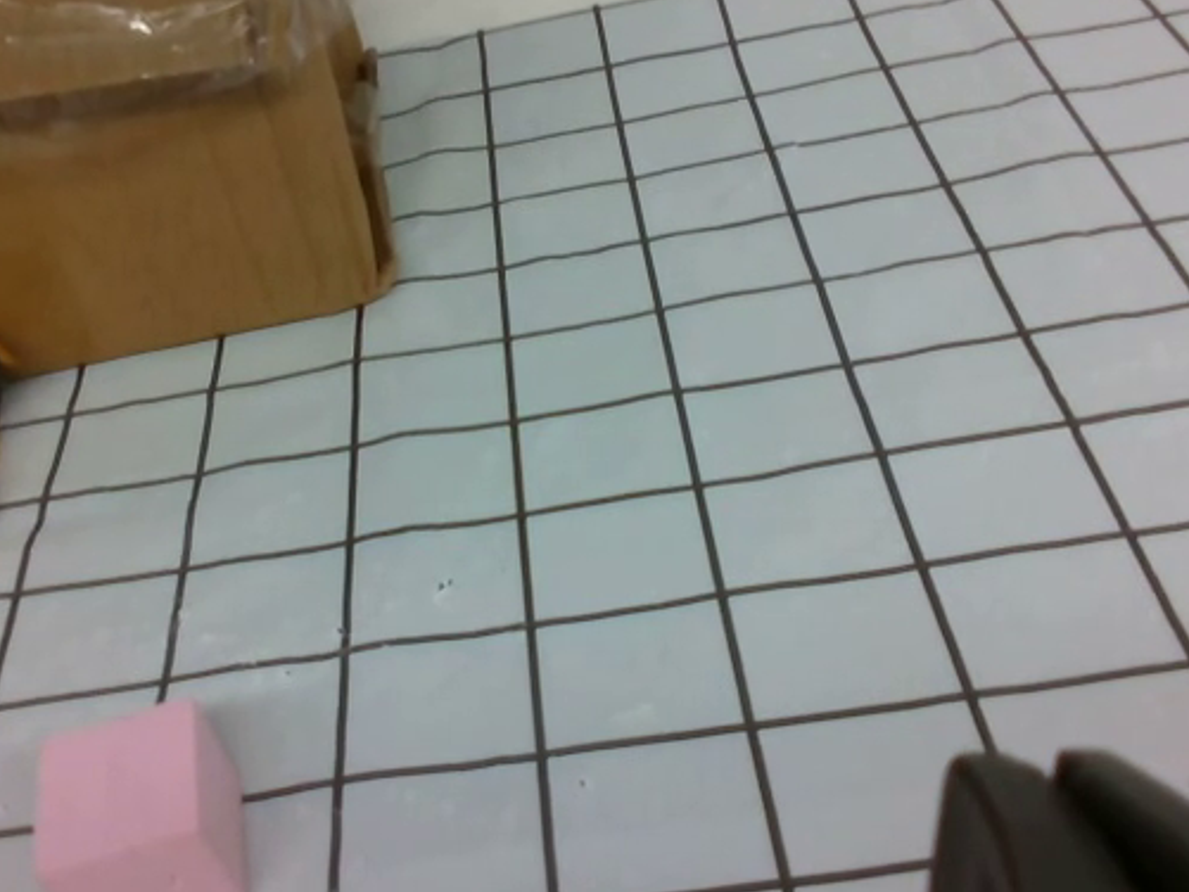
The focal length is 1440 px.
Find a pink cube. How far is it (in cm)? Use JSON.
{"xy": [141, 822], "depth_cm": 32.1}
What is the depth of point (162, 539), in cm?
44.1
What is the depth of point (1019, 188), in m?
0.503
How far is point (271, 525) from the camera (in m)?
0.438
